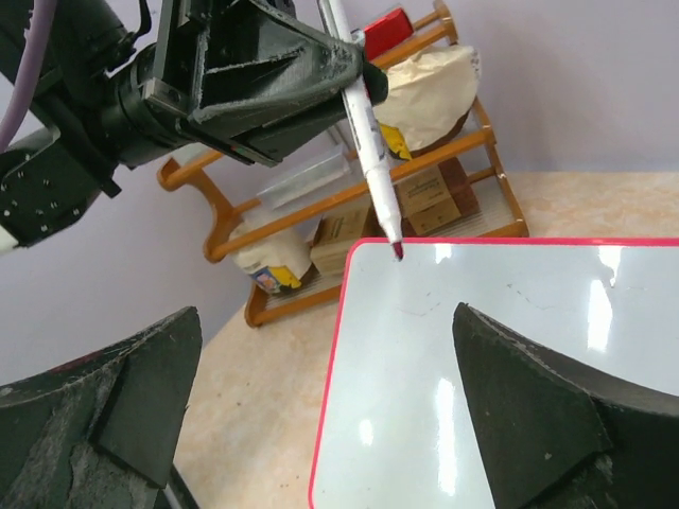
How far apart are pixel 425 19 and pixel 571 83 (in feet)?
0.719

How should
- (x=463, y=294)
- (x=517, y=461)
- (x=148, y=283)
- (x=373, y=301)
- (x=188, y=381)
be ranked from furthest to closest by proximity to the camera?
(x=148, y=283)
(x=373, y=301)
(x=463, y=294)
(x=188, y=381)
(x=517, y=461)

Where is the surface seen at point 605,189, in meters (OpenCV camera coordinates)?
(0.374, -0.097, 0.579)

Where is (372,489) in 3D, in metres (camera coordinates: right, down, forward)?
(0.031, 0.217, 0.386)

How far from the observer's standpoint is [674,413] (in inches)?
2.47

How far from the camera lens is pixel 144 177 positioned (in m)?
0.744

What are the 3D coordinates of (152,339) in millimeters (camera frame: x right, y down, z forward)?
(-49, 22, 109)

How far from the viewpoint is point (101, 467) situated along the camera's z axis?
85mm

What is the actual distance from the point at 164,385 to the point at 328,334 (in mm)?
548

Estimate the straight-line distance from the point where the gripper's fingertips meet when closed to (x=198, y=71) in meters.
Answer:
0.133

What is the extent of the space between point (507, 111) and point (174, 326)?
67.8cm

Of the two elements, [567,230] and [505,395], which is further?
[567,230]

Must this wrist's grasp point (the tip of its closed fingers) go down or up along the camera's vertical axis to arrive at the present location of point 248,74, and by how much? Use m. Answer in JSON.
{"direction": "up", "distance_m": 0.105}

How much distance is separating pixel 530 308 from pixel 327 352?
0.368 meters

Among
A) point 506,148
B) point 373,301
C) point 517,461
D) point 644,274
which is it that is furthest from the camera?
point 506,148

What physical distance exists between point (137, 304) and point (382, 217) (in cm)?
74.5

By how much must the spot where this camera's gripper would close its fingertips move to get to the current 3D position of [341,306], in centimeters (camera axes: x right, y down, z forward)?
(0.6, 3.2, 29.4)

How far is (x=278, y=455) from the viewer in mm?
540

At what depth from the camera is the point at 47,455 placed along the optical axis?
68mm

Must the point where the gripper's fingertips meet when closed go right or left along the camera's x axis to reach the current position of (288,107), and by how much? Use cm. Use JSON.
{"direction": "left", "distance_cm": 1.9}

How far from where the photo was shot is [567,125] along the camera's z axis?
2.020 ft

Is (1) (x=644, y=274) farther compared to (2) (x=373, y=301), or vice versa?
(2) (x=373, y=301)

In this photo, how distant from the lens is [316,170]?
0.665 metres

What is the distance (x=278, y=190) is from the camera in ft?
2.282

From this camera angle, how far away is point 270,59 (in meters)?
0.185

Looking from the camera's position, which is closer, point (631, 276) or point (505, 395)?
point (505, 395)

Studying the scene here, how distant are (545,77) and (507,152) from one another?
15.3 cm
